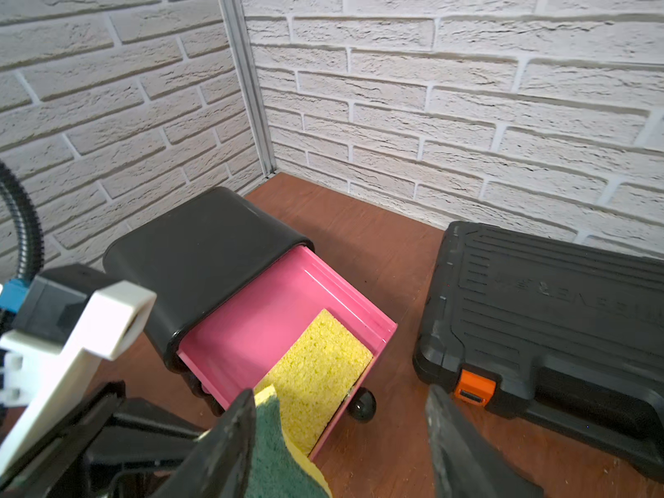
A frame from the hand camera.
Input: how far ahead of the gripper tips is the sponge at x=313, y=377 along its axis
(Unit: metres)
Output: 0.140 metres.
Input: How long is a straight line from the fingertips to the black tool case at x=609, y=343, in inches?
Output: 15.6 inches.
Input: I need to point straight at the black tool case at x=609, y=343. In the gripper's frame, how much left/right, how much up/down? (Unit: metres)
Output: 0.314 metres to the right, 0.156 metres down.
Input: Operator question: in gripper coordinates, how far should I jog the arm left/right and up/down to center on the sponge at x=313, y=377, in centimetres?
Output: 3.2 centimetres to the left, 15.8 centimetres down.
